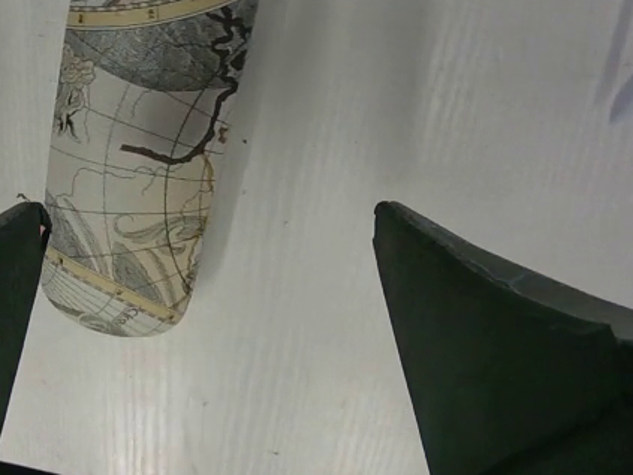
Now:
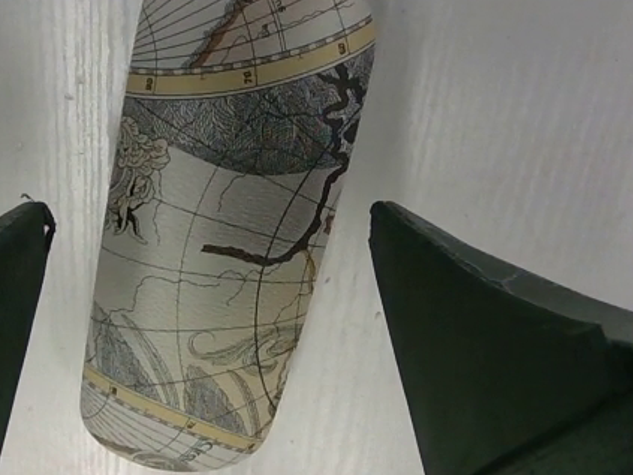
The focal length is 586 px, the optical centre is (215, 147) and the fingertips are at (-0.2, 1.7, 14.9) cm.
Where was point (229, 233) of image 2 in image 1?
[141, 136]
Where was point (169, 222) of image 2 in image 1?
[96, 126]
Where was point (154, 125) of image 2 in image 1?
[84, 49]
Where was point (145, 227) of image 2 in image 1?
[79, 129]
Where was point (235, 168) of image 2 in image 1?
[144, 85]
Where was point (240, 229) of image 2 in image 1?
[149, 133]
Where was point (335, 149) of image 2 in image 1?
[224, 73]
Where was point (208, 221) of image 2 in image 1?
[125, 125]
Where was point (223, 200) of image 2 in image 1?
[135, 109]
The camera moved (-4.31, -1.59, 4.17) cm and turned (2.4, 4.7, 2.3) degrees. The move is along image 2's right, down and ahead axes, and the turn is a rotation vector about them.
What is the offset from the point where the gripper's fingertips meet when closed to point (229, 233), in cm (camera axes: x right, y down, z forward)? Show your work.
Match in image 1: (141, 136)
Lens distortion: small
Corrected for the turn = (141, 136) rotated by (-2.4, -4.7, -2.3) degrees = (92, 165)
Shift in x = 92 - 229 = -137 px
Pixels from centre = 92 - 215 = -123 px
Depth = (focal length * move right - pixels from centre * move ahead) / shift = (586 * (-4.31) - (-123) * 4.17) / (-137) = (-2525.66 - (-512.91)) / (-137) = -2012.75 / (-137) = 14.7 cm
Right of the camera = (x - centre x) * depth / focal length = (229 - 215) * 14.7 / 586 = 0.4 cm
Down from the camera = (y - centre y) * depth / focal length = (233 - 147) * 14.7 / 586 = 2.2 cm
From the fingertips = (right, down, depth) - fingertips = (0.4, 2.2, 14.7) - (-0.2, 1.7, 14.9) = (0.6, 0.5, -0.2) cm
Would the fingertips close on that exact spot? yes
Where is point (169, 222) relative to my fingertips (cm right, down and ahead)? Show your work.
Match in image 1: (96, 126)
Lens distortion: small
Corrected for the turn = (96, 126) rotated by (-2.4, -4.7, -2.3) degrees = (45, 156)
Shift in x = 45 - 169 = -124 px
Pixels from centre = 45 - 215 = -170 px
Depth = (focal length * move right - pixels from centre * move ahead) / shift = (586 * (-4.31) - (-170) * 4.17) / (-124) = (-2525.66 - (-708.9)) / (-124) = -1816.76 / (-124) = 14.7 cm
Right of the camera = (x - centre x) * depth / focal length = (169 - 215) * 14.7 / 586 = -1.2 cm
Down from the camera = (y - centre y) * depth / focal length = (222 - 147) * 14.7 / 586 = 1.9 cm
From the fingertips = (right, down, depth) - fingertips = (-1.2, 1.9, 14.7) - (-0.2, 1.7, 14.9) = (-1.0, 0.2, -0.2) cm
Would the fingertips close on that exact spot? yes
